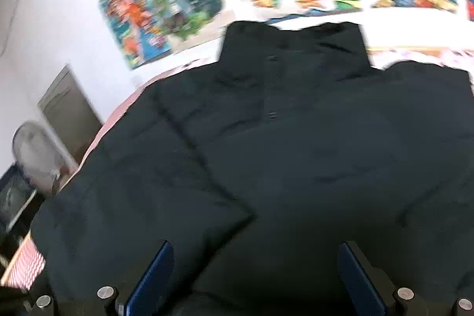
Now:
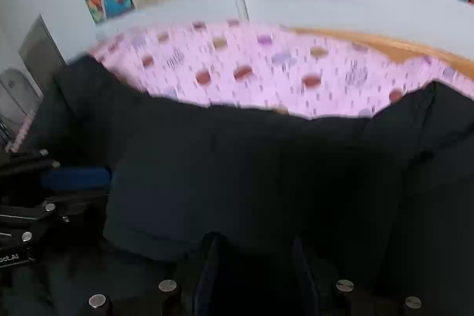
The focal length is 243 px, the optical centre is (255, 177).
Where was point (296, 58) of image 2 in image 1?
hidden
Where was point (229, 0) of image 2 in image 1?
hidden
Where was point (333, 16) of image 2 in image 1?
hidden
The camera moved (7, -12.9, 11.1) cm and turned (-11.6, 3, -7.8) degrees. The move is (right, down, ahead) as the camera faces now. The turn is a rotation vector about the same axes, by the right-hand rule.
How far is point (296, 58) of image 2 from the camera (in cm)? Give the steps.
Match in image 1: hidden, so can't triangulate
Estimated depth ≈ 21.4 cm
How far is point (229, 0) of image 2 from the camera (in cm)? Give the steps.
Match in image 1: hidden, so can't triangulate
Estimated depth ≈ 36.6 cm
